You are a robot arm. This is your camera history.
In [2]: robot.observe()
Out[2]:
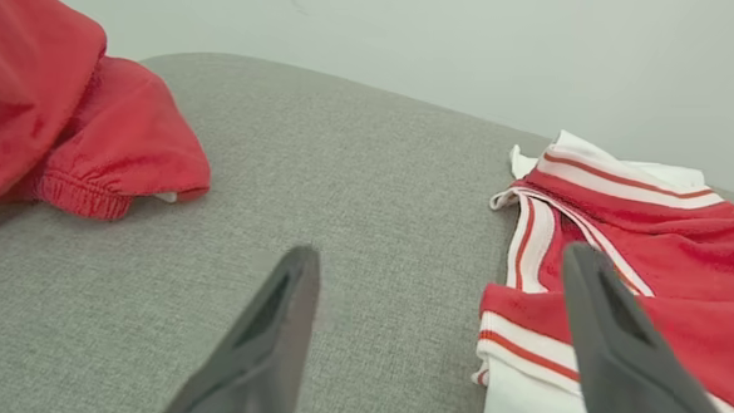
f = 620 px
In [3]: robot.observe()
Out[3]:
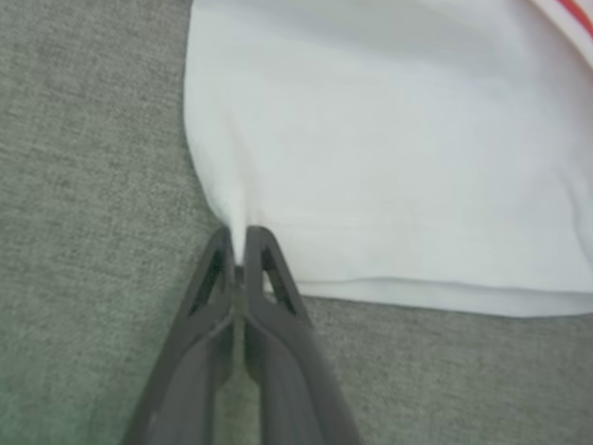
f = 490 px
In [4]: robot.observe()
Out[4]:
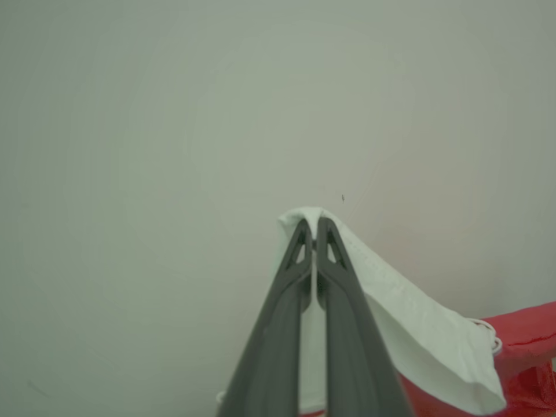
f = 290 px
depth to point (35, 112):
304mm
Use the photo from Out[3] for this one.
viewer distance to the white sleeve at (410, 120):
125mm
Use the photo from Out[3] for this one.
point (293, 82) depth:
115mm
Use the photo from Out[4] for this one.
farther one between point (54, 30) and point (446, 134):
point (446, 134)
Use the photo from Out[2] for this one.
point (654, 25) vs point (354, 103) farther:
point (654, 25)
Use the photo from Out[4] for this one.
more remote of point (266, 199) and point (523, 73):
point (523, 73)
